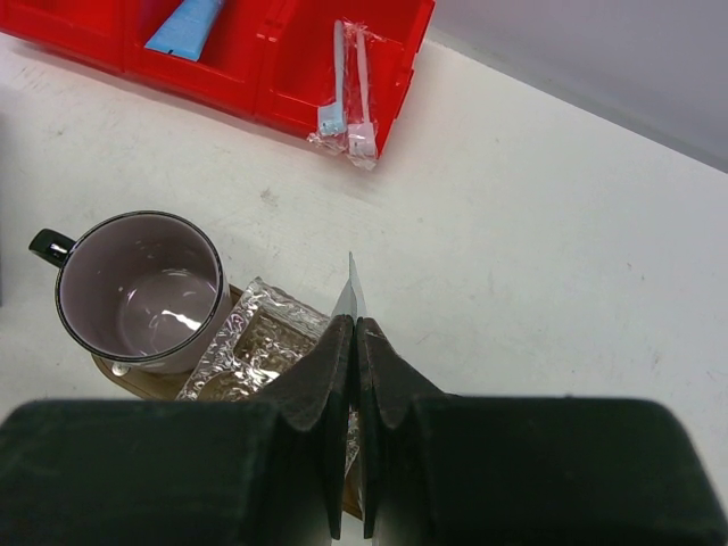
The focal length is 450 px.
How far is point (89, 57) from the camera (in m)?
0.395
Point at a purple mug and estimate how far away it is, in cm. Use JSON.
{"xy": [142, 290], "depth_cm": 32.4}
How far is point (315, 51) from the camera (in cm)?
45.4
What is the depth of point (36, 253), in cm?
26.3
